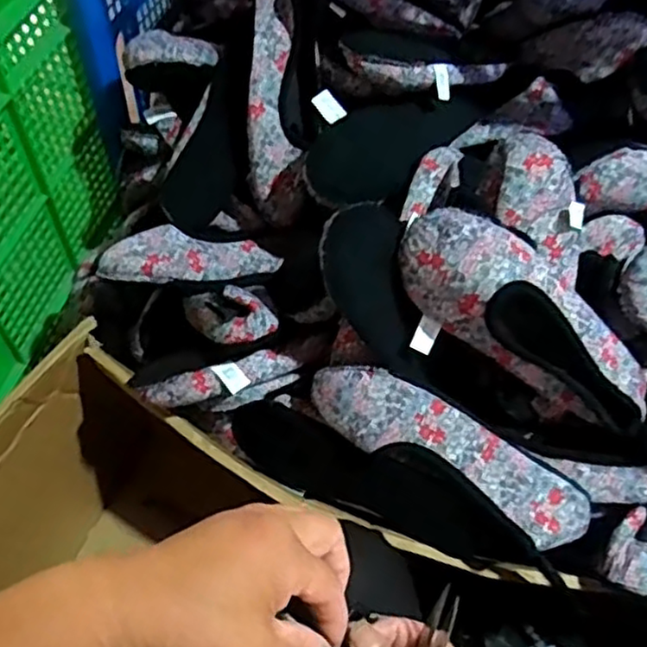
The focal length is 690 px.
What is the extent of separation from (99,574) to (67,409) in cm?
47.6

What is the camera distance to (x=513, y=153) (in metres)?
0.61

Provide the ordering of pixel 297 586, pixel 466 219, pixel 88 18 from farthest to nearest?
pixel 88 18 → pixel 466 219 → pixel 297 586

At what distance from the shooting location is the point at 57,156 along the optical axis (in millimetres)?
847

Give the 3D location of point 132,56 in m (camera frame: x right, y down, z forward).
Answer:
(-0.198, -0.275, 0.717)

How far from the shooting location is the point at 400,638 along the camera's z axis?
37.3 centimetres

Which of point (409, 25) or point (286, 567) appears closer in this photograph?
point (286, 567)

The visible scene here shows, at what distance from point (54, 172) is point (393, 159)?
1.444 feet

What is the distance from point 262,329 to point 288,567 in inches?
12.11

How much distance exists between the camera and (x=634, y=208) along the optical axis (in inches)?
26.00

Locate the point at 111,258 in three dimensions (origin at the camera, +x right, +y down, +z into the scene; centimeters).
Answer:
(-20.6, -6.2, 66.1)

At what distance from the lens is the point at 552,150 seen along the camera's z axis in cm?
61.2

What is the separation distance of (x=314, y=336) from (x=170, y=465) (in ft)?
1.09

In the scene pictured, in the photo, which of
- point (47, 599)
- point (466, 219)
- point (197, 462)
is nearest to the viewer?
point (47, 599)

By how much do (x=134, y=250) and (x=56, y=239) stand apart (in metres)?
0.26

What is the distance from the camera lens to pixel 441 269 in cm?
56.2

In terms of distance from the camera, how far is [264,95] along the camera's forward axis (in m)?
0.70

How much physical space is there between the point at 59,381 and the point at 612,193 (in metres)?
0.57

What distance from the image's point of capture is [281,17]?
0.71m

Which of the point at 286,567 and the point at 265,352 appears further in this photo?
the point at 265,352

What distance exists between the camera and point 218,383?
63.8 cm

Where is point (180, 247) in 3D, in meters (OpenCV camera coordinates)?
(-0.143, -0.076, 0.686)
